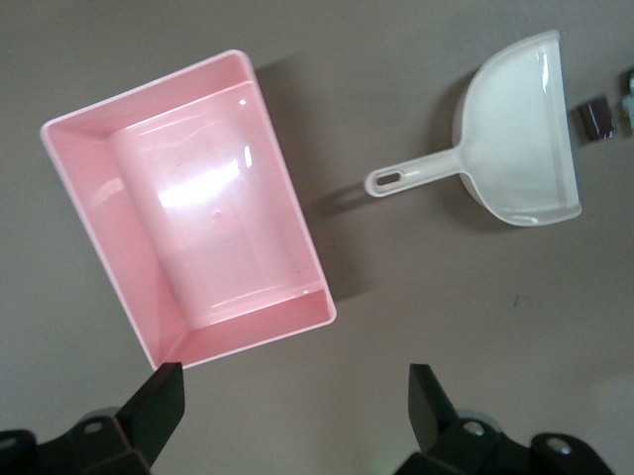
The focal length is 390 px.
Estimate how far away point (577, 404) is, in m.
0.591
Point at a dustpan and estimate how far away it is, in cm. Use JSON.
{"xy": [511, 155], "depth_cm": 51.5}
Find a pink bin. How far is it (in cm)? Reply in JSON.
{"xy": [170, 165], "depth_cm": 52.3}
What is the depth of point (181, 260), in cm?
54.9
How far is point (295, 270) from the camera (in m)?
0.551
